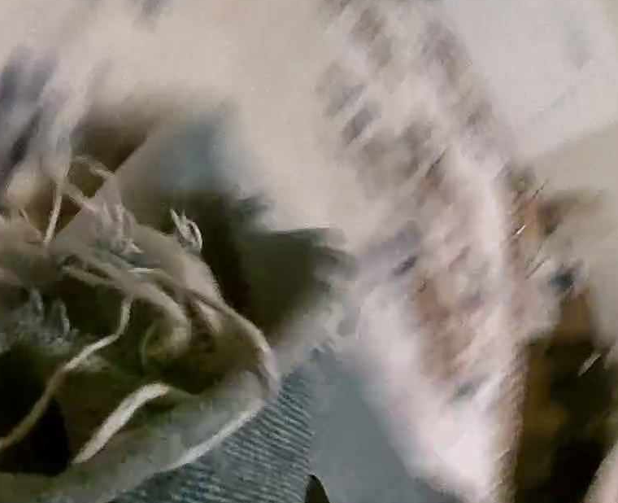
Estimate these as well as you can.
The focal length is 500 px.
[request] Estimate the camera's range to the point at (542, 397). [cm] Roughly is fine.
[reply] ~167 centimeters
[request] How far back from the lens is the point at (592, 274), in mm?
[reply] ~1810 millimeters
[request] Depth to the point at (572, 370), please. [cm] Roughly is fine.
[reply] ~152 centimeters
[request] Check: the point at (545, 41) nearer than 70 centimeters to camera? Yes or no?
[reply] No
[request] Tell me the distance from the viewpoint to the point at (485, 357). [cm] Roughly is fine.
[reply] ~64 centimeters
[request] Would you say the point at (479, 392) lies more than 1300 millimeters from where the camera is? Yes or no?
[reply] No
